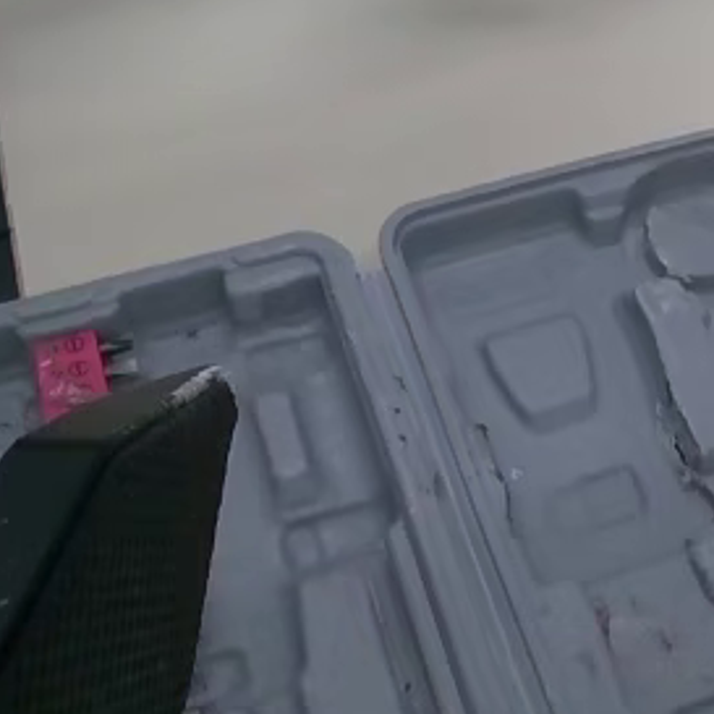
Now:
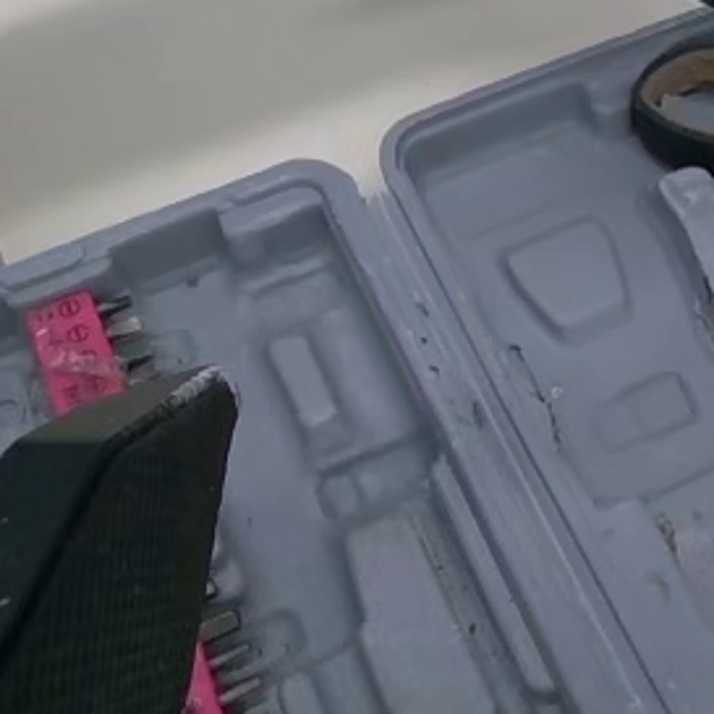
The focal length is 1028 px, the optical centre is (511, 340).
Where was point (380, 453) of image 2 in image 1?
[343, 512]
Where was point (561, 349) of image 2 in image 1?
[525, 433]
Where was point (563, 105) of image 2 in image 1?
[558, 210]
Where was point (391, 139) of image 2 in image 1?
[391, 223]
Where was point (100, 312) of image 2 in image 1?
[102, 351]
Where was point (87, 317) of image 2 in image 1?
[90, 354]
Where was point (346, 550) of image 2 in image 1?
[299, 599]
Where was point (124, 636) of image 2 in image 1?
on the gripper
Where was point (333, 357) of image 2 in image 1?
[312, 417]
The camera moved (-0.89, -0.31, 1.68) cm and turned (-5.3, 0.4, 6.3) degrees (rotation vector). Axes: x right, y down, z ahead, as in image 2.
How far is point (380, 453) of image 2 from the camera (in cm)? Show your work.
Match in image 1: (343, 512)
Lens distortion: small
Corrected for the turn = (343, 512) rotated by (5.3, -0.4, -6.3) degrees = (352, 433)
Shift in x = 352 - 380 = -28 px
Pixels from centre = 352 - 511 = -159 px
Depth = (focal length * move right - pixels from centre * move ahead) / shift = (1028 * (-0.89) - (-159) * 1.68) / (-28) = (-914.92 - (-267.12)) / (-28) = -647.8 / (-28) = 23.1 cm
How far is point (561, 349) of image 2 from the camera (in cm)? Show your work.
Match in image 1: (525, 433)
Lens distortion: small
Corrected for the turn = (525, 433) rotated by (5.3, -0.4, -6.3) degrees = (523, 336)
Shift in x = 523 - 561 = -38 px
Pixels from centre = 523 - 511 = 12 px
Depth = (focal length * move right - pixels from centre * move ahead) / shift = (1028 * (-0.89) - 12 * 1.68) / (-38) = (-914.92 - 20.16) / (-38) = -935.08 / (-38) = 24.6 cm
